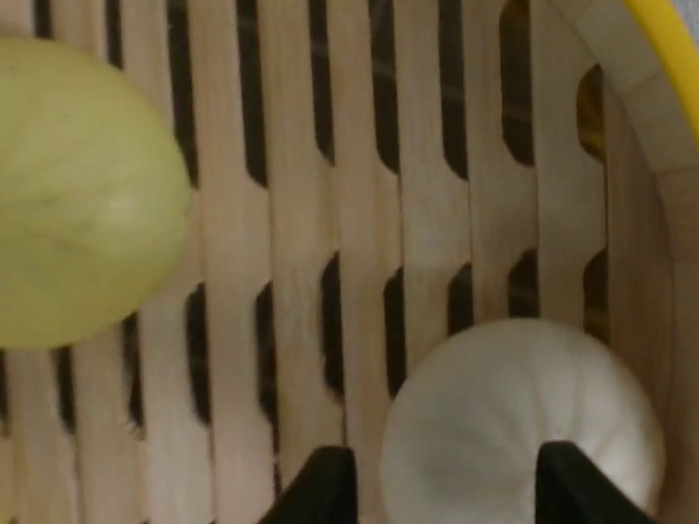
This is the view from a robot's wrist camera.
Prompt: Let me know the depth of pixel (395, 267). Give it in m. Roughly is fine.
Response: 0.17 m

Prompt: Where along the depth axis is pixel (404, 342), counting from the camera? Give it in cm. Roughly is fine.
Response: 17 cm

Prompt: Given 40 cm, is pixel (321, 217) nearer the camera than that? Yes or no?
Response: Yes

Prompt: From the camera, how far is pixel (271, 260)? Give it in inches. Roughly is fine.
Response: 7 in

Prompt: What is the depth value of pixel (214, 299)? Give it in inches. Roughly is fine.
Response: 7 in

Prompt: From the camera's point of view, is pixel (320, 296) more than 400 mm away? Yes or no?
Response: No

